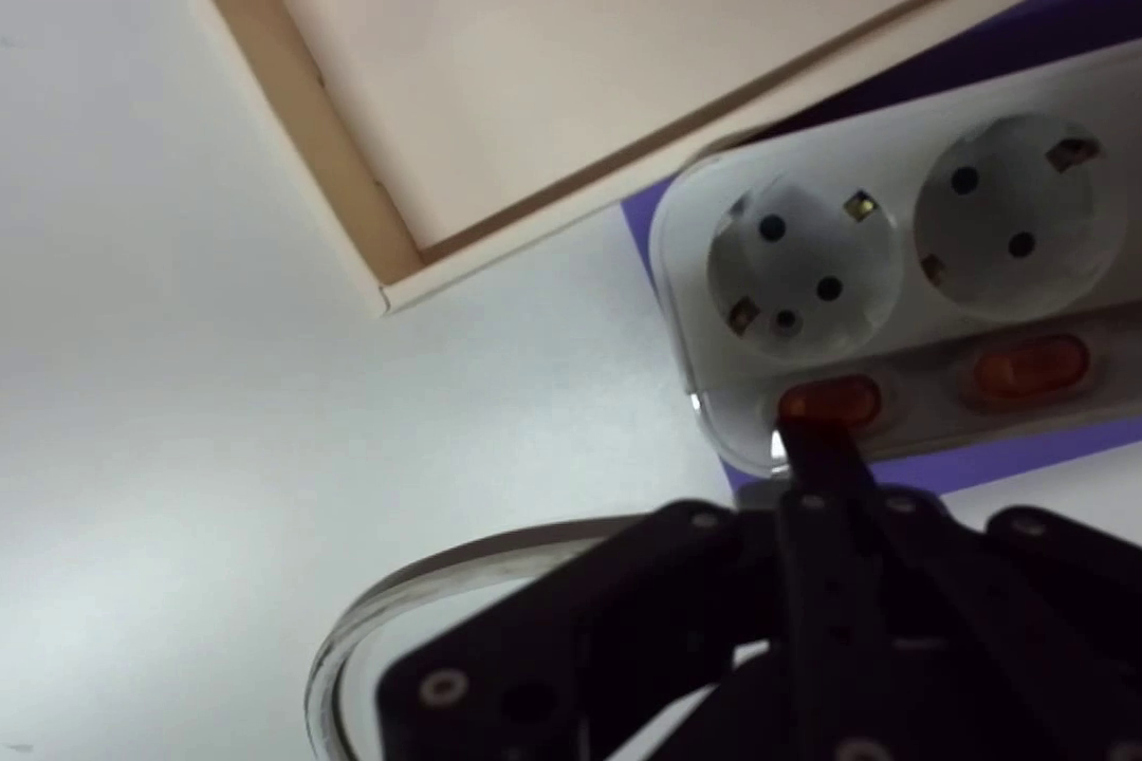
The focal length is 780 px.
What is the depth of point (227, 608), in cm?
25.6
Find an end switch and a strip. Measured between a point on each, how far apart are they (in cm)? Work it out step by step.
End switch: at (828, 401), depth ≈ 16.8 cm
Strip: at (924, 341), depth ≈ 16.1 cm
Gap in the image plane ≈ 2.2 cm
Depth gap = 16.8 − 16.1 = 0.7 cm
Straight-line distance = √(gap in the image plane² + depth gap²) = √(2.2² + 0.7²) = 2.3 cm
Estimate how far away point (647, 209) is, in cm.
19.6
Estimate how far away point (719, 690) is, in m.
0.089
